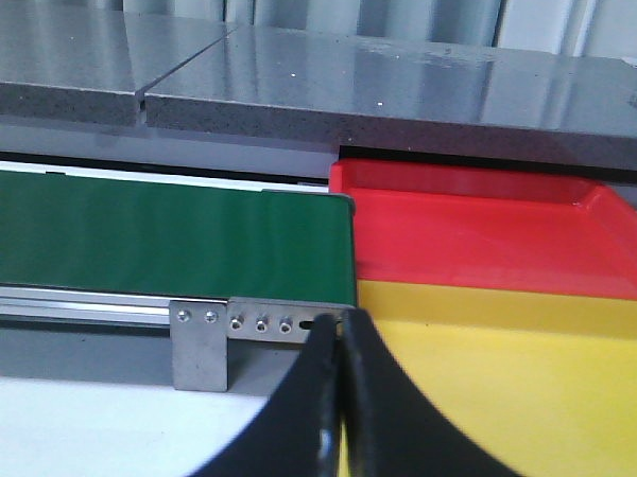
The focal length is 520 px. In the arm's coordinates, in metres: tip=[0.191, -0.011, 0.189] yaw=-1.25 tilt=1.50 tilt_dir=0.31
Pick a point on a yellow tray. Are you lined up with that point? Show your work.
Yellow tray: at (560, 382)
Where the gripper would land if lowered vertically: below the picture
Error right in the picture ≈ 0.161 m
Error up in the picture ≈ 0.188 m
Picture right, in the arm's axes = (cos(yaw), sin(yaw)) = (cos(-1.25), sin(-1.25)) = (0.315, -0.949)
Picture up, in the arm's axes = (-sin(yaw), cos(yaw)) = (0.949, 0.315)
Move = error right × picture right + error up × picture up = 0.161 × (0.315, -0.949) + 0.188 × (0.949, 0.315) = (0.229, -0.094) m
Goal = tip + move = (0.191, -0.011) + (0.229, -0.094) = (0.420, -0.105) m
Length of the move = √(0.229² + (-0.094)²) = 0.248 m
Lined up (within 0.02 m)? 0.248 ≥ 0.02, so no
